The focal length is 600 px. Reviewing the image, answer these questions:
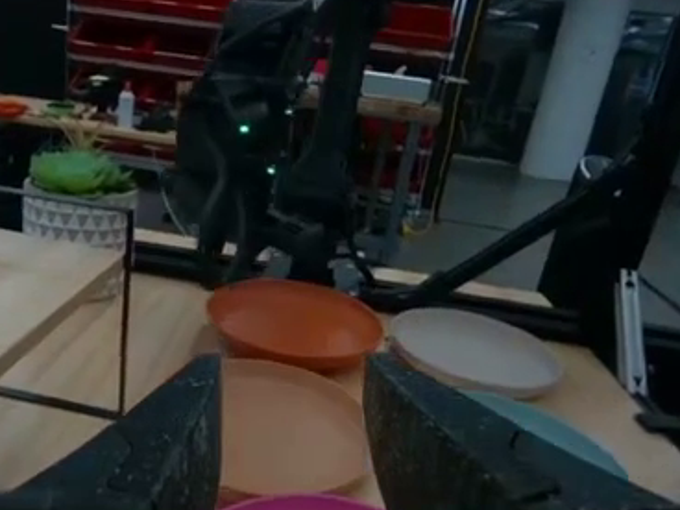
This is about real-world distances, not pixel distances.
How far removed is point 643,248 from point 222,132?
57.4 cm

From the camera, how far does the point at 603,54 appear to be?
4864mm

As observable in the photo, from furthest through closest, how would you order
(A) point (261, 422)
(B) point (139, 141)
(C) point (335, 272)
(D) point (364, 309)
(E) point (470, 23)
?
(E) point (470, 23) > (B) point (139, 141) > (C) point (335, 272) > (D) point (364, 309) > (A) point (261, 422)

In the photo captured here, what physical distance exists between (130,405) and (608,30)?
516.5 centimetres

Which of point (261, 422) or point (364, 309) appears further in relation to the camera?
point (364, 309)

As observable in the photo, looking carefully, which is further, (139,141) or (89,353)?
(139,141)

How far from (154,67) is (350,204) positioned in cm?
325.5

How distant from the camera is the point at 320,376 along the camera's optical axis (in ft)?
1.849

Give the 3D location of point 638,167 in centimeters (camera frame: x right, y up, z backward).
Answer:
(35.0, 10.3, -77.6)

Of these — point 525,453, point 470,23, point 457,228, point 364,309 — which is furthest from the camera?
point 470,23

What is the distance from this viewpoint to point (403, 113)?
3087 millimetres

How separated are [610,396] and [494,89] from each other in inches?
178.00

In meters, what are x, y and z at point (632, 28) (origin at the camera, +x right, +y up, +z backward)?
(2.163, 1.695, -4.930)

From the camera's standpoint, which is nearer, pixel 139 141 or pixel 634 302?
pixel 634 302

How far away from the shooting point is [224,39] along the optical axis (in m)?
0.534

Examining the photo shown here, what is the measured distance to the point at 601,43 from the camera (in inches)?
190.88

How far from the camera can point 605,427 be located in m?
0.625

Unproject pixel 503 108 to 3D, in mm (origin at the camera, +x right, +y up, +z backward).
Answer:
(1239, 1137, -4941)

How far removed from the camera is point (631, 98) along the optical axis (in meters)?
4.984

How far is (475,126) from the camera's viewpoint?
494.5 cm

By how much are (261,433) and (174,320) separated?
8.76 inches

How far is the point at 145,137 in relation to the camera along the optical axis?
3.050 m

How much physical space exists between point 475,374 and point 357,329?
134mm
